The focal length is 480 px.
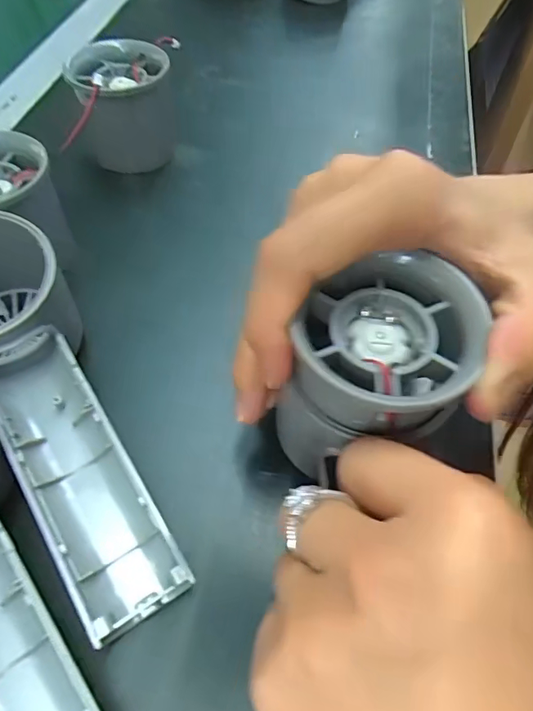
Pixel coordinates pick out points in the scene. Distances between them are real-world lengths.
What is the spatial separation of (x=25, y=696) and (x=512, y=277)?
183 millimetres

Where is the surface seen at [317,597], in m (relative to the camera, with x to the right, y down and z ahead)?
(0.010, 0.049, 0.097)

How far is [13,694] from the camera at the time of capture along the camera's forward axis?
5.36 inches

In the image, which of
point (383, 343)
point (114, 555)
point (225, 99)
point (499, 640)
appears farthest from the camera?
point (225, 99)

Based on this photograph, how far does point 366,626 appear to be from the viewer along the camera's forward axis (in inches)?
3.34

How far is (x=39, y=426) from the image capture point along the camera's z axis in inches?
7.00

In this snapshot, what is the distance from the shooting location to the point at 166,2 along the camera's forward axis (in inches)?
16.63

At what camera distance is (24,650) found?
14.1 cm

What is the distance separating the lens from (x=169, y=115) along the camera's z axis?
0.290m

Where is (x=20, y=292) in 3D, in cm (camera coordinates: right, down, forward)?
(-11.3, -2.9, 22.1)

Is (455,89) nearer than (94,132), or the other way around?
(94,132)

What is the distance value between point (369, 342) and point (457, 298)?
0.030 metres

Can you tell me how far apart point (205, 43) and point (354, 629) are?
0.424 metres

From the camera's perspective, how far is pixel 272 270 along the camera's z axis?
4.93 inches

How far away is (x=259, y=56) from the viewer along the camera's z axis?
0.385m

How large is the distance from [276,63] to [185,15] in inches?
3.73

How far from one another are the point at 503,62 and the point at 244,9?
234 millimetres

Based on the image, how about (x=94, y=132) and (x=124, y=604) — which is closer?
(x=124, y=604)

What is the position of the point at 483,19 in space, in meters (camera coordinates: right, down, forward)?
(0.380, -0.589, 0.844)

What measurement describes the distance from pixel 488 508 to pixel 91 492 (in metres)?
0.133

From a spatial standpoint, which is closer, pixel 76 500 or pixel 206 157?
pixel 76 500

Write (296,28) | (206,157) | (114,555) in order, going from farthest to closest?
(296,28)
(206,157)
(114,555)

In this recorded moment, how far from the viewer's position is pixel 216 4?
427 mm
